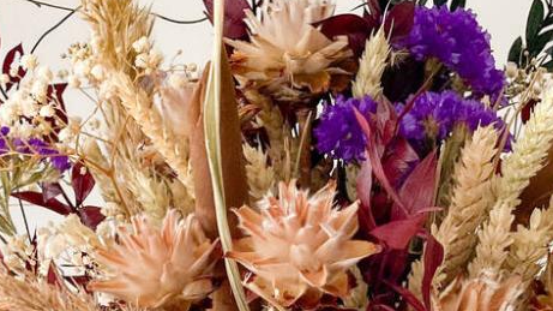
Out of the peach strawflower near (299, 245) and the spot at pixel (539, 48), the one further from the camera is the spot at pixel (539, 48).
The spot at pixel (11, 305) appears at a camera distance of 65.3 cm.
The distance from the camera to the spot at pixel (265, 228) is 64.3 cm.
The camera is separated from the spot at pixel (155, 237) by 67.6 cm.
